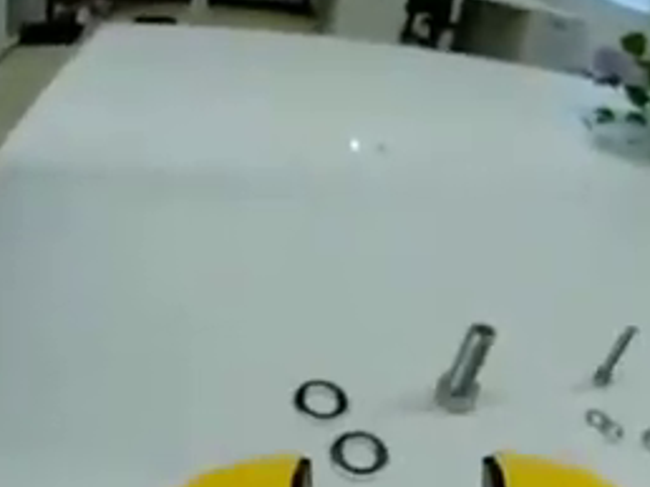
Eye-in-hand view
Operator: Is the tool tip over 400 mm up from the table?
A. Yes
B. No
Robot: B
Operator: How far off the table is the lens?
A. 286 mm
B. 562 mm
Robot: A
